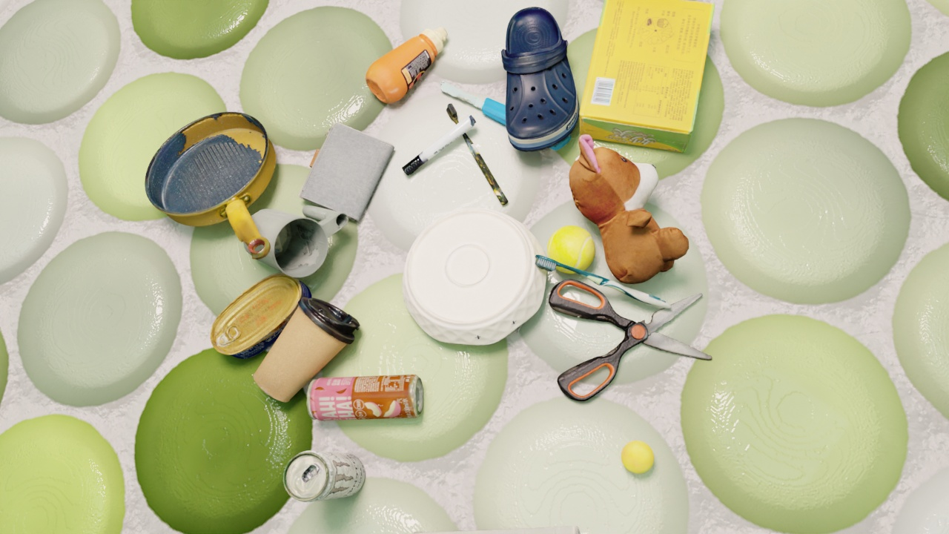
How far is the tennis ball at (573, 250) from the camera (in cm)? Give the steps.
Opposite edges: (546, 247), (595, 246)
Actual size across the line of sight ≈ 6.6 cm
Size in the image = √((595 − 546)² + (247 − 246)²) = 49 px
Focal length ≈ 680 px
Distance = focal length × actual size ÷ size in the image = 680 × 6.6 ÷ 49 = 91.6 cm
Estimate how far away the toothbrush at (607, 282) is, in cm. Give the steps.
Opposite edges: (536, 260), (670, 307)
Actual size across the line of sight ≈ 18.7 cm
Size in the image = √((670 − 536)² + (307 − 260)²) = 142 px
Distance = focal length × actual size ÷ size in the image = 680 × 18.7 ÷ 142 = 89.5 cm
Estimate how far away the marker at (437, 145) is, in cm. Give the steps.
Opposite edges: (403, 172), (474, 118)
Actual size across the line of sight ≈ 13.2 cm
Size in the image = √((474 − 403)² + (172 − 118)²) = 89 px
Distance = focal length × actual size ÷ size in the image = 680 × 13.2 ÷ 89 = 100.9 cm
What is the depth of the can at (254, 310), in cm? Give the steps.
Opposite edges: (219, 353), (299, 280)
Actual size across the line of sight ≈ 15.4 cm
Size in the image = √((299 − 219)² + (353 − 280)²) = 108 px
Distance = focal length × actual size ÷ size in the image = 680 × 15.4 ÷ 108 = 97.0 cm
